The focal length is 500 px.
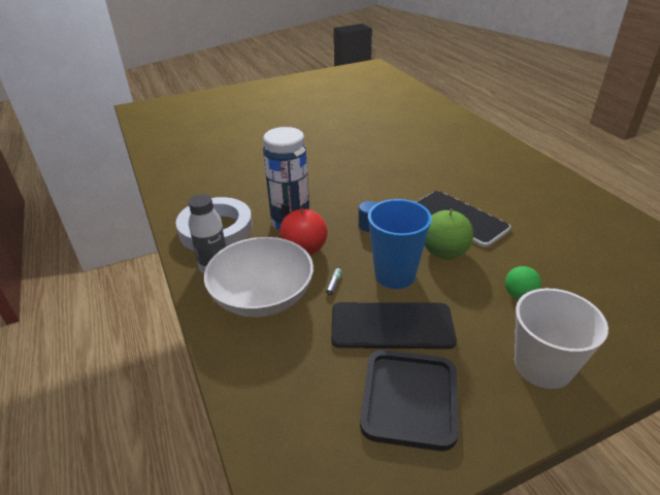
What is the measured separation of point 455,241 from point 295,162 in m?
0.241

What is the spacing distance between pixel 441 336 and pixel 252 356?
221 mm

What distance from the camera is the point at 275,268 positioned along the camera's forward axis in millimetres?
685

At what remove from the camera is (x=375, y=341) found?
580mm

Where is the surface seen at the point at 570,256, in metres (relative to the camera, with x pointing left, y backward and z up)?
(-0.338, -0.706, -0.012)

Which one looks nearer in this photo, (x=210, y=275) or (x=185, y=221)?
(x=210, y=275)

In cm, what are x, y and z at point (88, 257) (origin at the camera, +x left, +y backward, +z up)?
(84.4, -175.5, -3.4)

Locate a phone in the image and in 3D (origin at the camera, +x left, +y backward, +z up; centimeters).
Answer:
[392,325], at (-7.4, -60.0, -9.3)

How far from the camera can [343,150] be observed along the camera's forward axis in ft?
3.193

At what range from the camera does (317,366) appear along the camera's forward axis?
22.22 inches

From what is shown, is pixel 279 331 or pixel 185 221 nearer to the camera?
pixel 279 331

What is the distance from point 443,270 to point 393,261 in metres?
0.101

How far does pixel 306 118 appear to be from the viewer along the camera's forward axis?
43.09 inches

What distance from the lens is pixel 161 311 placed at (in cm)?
161.7

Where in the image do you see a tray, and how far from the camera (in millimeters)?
(410, 400), 523 millimeters

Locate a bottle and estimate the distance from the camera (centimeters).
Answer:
(205, 229), 64.6 centimeters

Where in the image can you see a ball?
(522, 282)

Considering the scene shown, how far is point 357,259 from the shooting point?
28.01 inches

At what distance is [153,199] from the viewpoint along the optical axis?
84.8cm

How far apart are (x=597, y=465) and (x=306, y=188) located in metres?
1.003

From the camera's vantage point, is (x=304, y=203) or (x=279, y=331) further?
(x=304, y=203)
